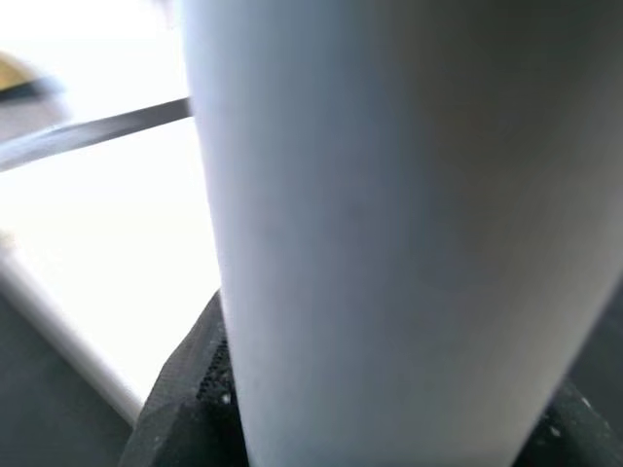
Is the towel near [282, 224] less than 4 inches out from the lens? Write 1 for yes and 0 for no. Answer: not in this picture
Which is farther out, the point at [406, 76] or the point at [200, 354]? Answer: point at [200, 354]
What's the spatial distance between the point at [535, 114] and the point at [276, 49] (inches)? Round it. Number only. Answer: 1
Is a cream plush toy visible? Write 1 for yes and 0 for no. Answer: 0
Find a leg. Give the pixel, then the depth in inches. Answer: [389, 233], 2 inches
